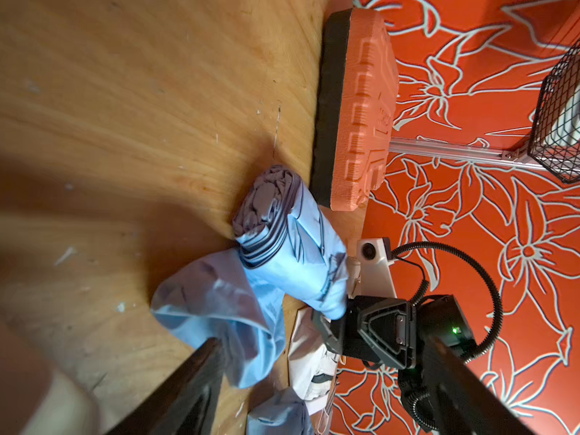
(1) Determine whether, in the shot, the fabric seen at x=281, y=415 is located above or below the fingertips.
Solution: below
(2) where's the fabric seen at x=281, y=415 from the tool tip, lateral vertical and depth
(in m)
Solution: left by 0.040 m, down by 0.179 m and forward by 0.062 m
